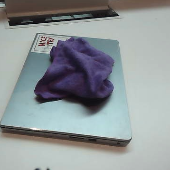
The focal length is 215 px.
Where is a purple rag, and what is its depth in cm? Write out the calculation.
Location: (78, 69)
Endpoints: (47, 69), (112, 68)
Size in the image = √((112 - 47)² + (69 - 68)²) = 65 px
Real size ≈ 13.8 cm
Depth = focal length × real size / size in the image = 215 × 13.8 / 65 = 45.6 cm
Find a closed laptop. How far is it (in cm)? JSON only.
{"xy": [64, 111], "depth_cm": 39.8}
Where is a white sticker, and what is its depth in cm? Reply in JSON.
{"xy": [45, 43], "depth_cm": 57.5}
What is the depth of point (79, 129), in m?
0.371
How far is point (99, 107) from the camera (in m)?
0.412
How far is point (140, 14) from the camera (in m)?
0.792
